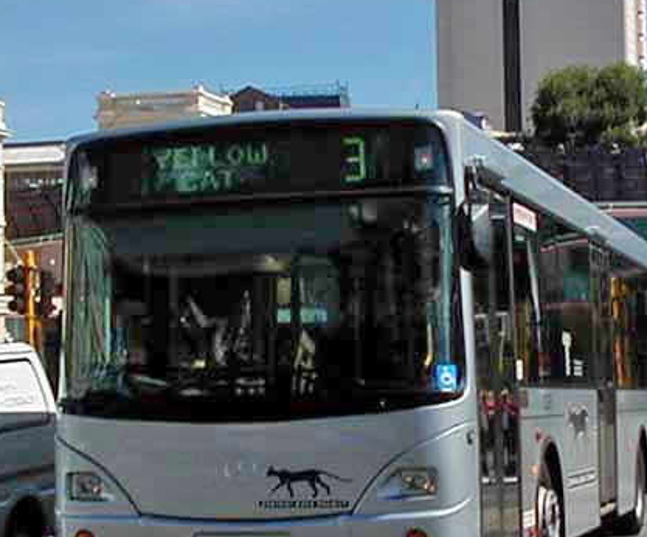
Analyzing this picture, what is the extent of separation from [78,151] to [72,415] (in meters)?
1.66

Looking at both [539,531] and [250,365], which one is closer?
[250,365]

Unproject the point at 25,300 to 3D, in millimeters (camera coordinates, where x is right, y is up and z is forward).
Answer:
(-3954, -423, 22658)

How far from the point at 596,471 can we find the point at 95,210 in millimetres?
6014

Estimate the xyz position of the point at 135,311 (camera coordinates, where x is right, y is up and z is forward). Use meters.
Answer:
(-1.11, -0.25, 10.16)

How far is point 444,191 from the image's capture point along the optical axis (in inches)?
396

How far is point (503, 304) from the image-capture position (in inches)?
444

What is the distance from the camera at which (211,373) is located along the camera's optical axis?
10042 mm

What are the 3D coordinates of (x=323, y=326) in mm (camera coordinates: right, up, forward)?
(0, -336, 9915)

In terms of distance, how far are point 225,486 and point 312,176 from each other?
1.90m

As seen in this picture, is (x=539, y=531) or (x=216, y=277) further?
(x=539, y=531)

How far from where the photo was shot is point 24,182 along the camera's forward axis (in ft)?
226

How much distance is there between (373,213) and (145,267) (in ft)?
4.62

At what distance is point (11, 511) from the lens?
13.3 meters

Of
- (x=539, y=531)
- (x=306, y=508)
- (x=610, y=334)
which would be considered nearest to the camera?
(x=306, y=508)

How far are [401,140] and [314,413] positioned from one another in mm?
1692

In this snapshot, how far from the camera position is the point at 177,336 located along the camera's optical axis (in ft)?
33.0

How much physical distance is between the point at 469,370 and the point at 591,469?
15.4 ft

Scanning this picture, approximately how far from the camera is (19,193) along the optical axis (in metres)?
63.2

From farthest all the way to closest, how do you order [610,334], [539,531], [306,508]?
[610,334] > [539,531] > [306,508]

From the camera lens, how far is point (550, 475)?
12.7 m

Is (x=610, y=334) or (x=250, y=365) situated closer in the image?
(x=250, y=365)

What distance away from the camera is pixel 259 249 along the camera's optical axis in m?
10.1
